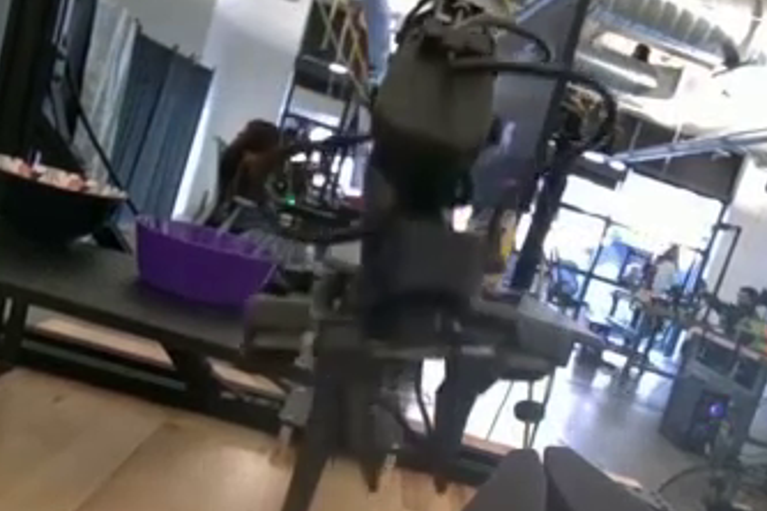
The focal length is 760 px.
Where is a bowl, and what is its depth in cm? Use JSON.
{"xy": [199, 263], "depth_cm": 57.3}
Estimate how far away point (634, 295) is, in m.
4.439
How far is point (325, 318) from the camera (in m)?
0.403
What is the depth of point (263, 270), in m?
0.587
